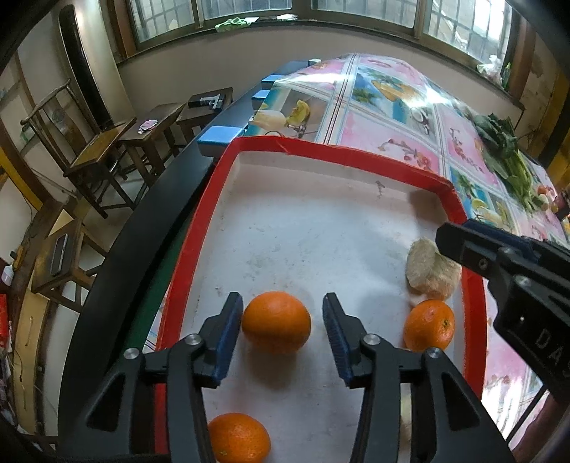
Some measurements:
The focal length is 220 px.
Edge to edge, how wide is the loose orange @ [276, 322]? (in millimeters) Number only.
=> 34
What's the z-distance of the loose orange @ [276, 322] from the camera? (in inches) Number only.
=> 3.7
